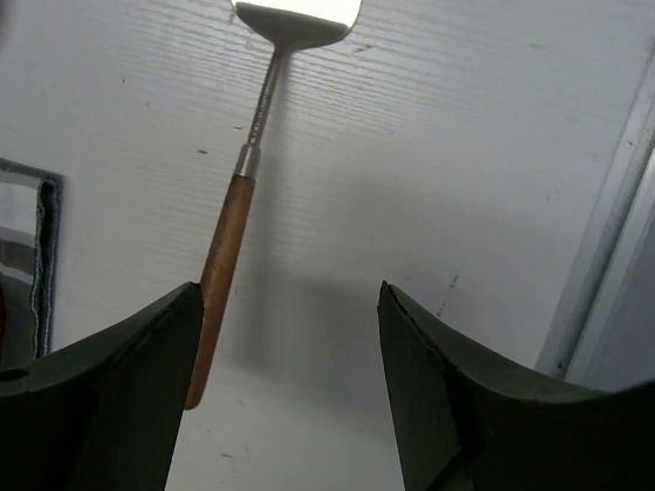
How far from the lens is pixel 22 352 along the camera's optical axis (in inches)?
9.93

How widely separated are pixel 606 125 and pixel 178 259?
0.219 meters

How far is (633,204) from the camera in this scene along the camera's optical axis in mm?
229

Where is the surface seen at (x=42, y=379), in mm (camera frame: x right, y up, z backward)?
(-45, -21, -71)

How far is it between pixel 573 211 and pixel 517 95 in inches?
2.44

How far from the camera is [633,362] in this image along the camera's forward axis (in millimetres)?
241

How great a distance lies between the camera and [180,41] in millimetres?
216

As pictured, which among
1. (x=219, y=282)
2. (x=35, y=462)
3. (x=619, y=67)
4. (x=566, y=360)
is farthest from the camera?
(x=566, y=360)

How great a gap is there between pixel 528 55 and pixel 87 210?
0.230 meters

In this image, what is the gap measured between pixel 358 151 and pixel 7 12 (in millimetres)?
185

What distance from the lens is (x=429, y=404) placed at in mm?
90

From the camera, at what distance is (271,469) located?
0.268 metres

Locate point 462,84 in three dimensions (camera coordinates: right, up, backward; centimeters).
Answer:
(6.2, 7.5, -21.5)

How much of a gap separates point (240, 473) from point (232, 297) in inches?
4.36

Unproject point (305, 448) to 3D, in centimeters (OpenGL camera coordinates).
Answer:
(-1.3, -11.6, -26.4)

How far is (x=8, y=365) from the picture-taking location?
0.255m

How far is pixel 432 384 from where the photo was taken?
0.087 m

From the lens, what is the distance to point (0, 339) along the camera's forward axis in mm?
249

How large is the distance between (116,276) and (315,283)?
4.28 inches

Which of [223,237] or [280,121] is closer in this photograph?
[223,237]

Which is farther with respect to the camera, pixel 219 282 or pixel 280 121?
pixel 280 121

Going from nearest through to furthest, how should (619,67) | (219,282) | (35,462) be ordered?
(35,462), (219,282), (619,67)

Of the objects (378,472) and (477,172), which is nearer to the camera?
(477,172)
